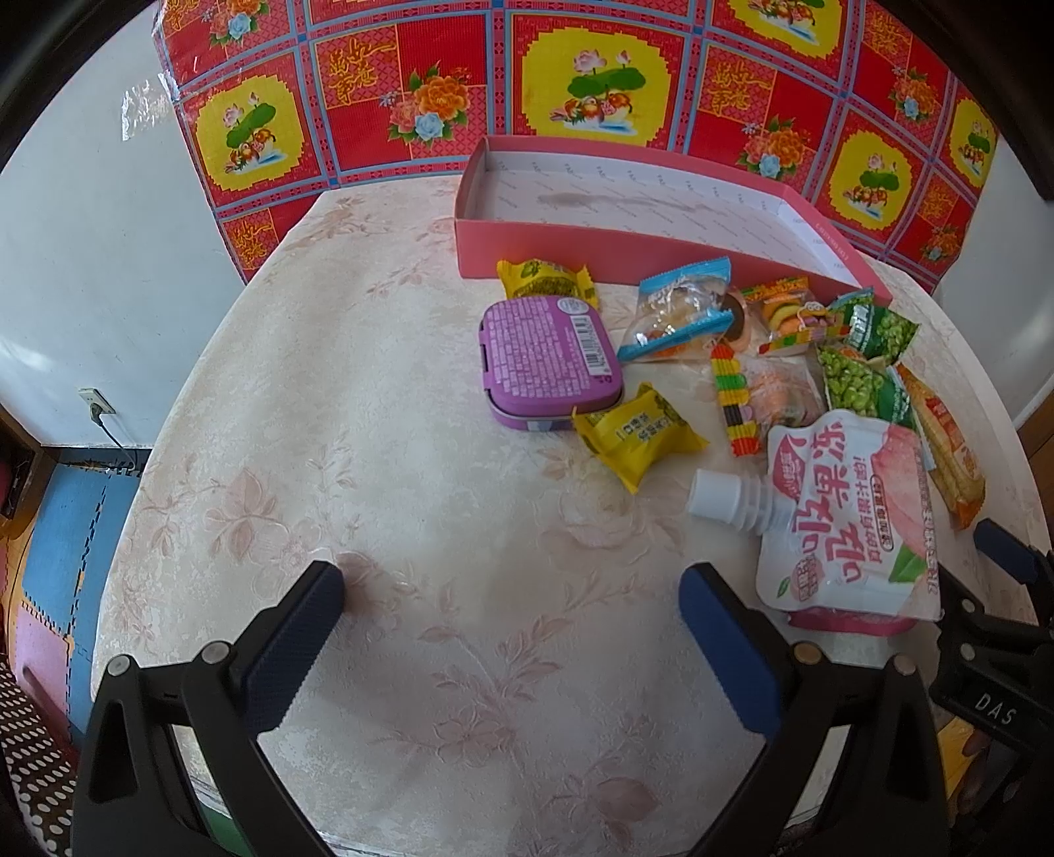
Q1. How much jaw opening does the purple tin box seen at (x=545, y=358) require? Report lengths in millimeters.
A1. Somewhere near 47 mm.

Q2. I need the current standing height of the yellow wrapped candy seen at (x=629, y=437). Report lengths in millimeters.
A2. It's 16 mm tall.

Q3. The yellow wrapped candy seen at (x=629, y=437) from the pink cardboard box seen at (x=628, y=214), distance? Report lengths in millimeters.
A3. roughly 195 mm

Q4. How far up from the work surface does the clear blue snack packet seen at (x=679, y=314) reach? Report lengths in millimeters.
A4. I'd say 31 mm.

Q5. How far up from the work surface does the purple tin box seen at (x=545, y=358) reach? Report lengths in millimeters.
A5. Its top is 16 mm up.

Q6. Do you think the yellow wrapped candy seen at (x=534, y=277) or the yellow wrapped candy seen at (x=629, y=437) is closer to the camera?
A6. The yellow wrapped candy seen at (x=629, y=437), I think.

